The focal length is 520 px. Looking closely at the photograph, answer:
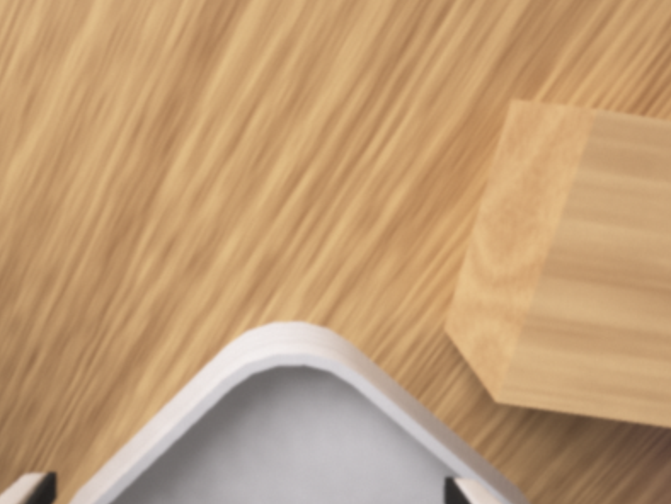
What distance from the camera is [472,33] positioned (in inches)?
4.80

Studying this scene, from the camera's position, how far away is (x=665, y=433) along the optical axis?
16.6 cm

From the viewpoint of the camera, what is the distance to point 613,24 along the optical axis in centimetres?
12.6

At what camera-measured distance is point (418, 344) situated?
0.15 meters

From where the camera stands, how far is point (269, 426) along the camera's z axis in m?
0.15

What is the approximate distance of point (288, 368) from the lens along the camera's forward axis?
5.55 inches

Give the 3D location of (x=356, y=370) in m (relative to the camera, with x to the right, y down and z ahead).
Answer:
(0.005, 0.029, 0.130)

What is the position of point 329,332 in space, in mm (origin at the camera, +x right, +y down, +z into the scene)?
(-2, 21, 140)

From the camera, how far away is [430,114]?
4.99 inches

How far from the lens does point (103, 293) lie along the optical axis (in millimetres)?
130

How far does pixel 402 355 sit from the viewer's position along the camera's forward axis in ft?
0.48
